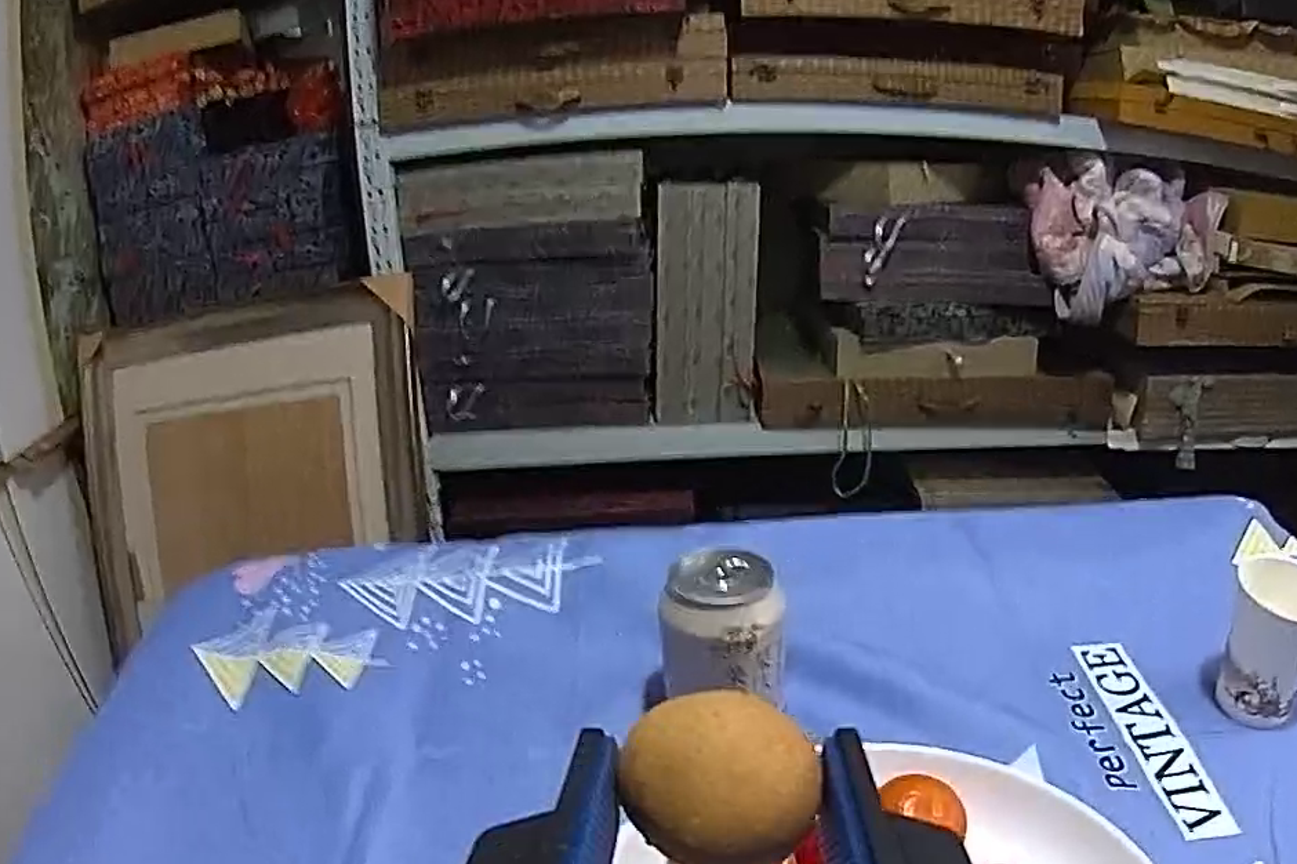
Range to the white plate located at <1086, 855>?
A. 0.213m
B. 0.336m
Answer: B. 0.336m
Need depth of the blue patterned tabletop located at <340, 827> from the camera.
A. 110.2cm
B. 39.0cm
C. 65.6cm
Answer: B. 39.0cm
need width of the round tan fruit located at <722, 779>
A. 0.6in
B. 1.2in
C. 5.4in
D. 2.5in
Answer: B. 1.2in
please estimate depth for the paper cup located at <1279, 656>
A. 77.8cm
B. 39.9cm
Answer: B. 39.9cm
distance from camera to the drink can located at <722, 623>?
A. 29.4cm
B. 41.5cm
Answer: B. 41.5cm
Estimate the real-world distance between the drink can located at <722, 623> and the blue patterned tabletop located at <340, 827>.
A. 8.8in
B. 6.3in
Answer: A. 8.8in
